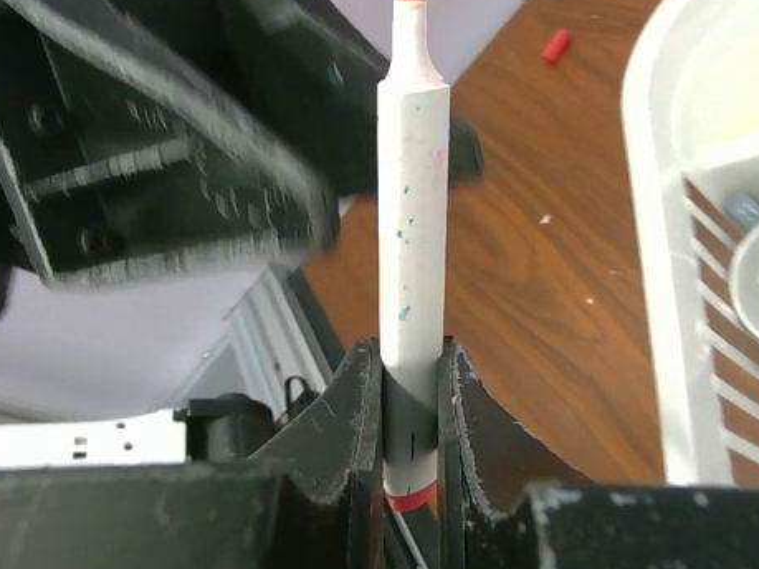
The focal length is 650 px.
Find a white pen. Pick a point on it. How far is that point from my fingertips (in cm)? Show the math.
Where the fingertips would meet: at (412, 354), depth ~ 14.9 cm
White pen: at (414, 91), depth ~ 10.4 cm
Ahead = object depth - fingertip depth = 10.4 - 14.9 = -4.5 cm
Right of the fingertips ~ 0.1 cm
Down from the fingertips ~ -4.7 cm
Distance = sqrt(ahead**2 + right**2 + down**2) = sqrt((-4.5)**2 + 0.1**2 + (-4.7)**2) = 6.5 cm
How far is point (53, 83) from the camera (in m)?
0.15
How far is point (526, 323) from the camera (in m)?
0.50
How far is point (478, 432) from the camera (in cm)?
9.3
